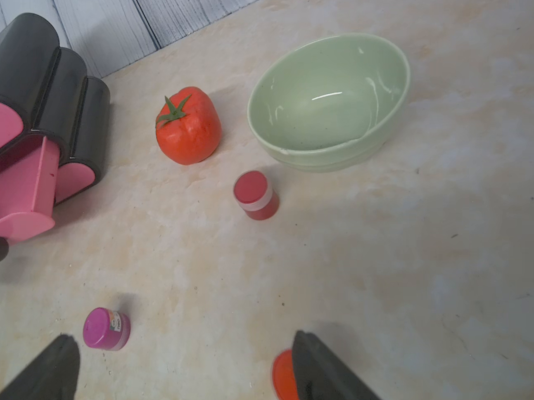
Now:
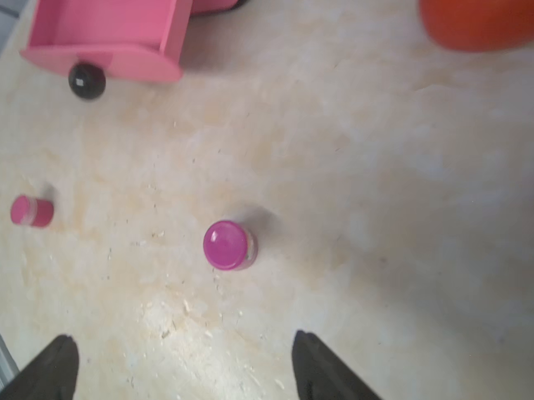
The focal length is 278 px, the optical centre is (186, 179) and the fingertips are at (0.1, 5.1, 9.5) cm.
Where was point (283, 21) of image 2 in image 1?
[122, 179]
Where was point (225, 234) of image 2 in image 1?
[95, 317]
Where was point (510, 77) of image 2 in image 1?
[220, 166]
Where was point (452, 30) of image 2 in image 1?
[182, 158]
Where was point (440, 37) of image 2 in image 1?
[181, 162]
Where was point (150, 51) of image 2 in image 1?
[25, 211]
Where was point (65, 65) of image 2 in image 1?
out of view
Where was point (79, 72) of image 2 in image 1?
out of view
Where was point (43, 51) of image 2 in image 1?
out of view
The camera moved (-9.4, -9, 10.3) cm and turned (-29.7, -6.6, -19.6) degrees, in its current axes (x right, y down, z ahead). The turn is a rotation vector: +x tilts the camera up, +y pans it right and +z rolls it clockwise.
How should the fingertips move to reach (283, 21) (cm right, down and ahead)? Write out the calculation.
Same point in image 1: (122, 179)
Lens distortion: small
Corrected for the turn = (122, 179) rotated by (29.7, 6.6, 19.6) degrees = (179, 4)
Disparity in x = 179 − 283 = -104 px
Pixels from centre = 179 − 186 = -7 px
Depth = (focal length × move right − pixels from centre × move ahead) ÷ disparity = (278 × (-9.4) − (-7) × 10.3) ÷ (-104) = (-2613.2 − (-72.1)) ÷ (-104) = -2541.1 ÷ (-104) = 24.4 cm
Right of the camera ≈ 8.5 cm
Down from the camera ≈ -13.0 cm
Offset = (right, down, depth) − fingertips = (8.5, -13.0, 24.4) − (0.1, 5.1, 9.5) = (8.4, -18.1, 14.9) cm
Between the fingers? no
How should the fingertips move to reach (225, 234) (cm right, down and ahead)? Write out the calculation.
Same point in image 1: (95, 317)
Lens distortion: small
Corrected for the turn = (95, 317) rotated by (29.7, 6.6, 19.6) degrees = (122, 135)
Disparity in x = 122 − 225 = -103 px
Pixels from centre = 122 − 186 = -64 px
Depth = (focal length × move right − pixels from centre × move ahead) ÷ disparity = (278 × (-9.4) − (-64) × 10.3) ÷ (-103) = (-2613.2 − (-659.2)) ÷ (-103) = -1954 ÷ (-103) = 19.0 cm
Right of the camera ≈ 2.7 cm
Down from the camera ≈ 3.5 cm
Offset = (right, down, depth) − fingertips = (2.7, 3.5, 19.0) − (0.1, 5.1, 9.5) = (2.6, -1.6, 9.5) cm
Between the fingers? no
